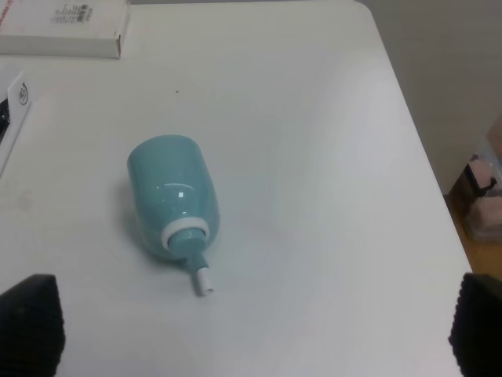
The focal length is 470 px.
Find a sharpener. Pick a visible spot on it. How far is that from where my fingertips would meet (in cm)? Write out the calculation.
Where the fingertips would meet: at (267, 312), depth ≈ 12.0 cm
Sharpener: at (170, 201), depth ≈ 34.2 cm
Ahead = object depth − fingertip depth = 34.2 − 12.0 = 22.2 cm
Right of the fingertips ≈ -6.1 cm
Down from the fingertips ≈ -2.3 cm
Straight-line distance = √(ahead² + right² + down²) = √(22.2² + (-6.1)² + (-2.3)²) = 23.1 cm
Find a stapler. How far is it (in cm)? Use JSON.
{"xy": [12, 118], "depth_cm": 46.8}
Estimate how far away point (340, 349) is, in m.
0.356
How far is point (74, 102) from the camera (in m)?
0.510
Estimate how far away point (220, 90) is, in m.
0.535
